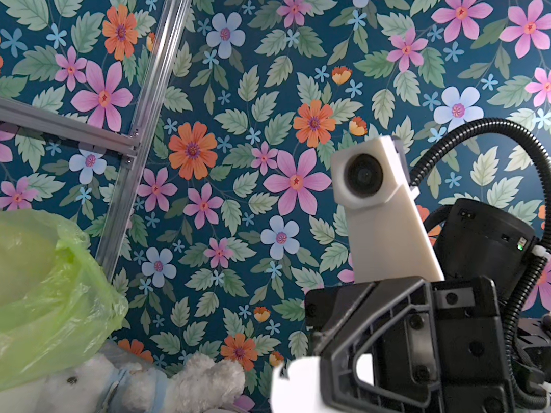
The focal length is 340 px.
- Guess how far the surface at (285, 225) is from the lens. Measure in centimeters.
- Approx. 74.9 cm.
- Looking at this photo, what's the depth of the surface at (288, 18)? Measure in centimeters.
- Approx. 75.4 cm.
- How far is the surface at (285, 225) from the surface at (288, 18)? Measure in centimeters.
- Approx. 40.3 cm.
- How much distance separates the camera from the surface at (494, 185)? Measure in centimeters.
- Approx. 63.8 cm.
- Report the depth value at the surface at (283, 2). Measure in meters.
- Approx. 0.758 m.
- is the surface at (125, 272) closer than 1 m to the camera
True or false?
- True.
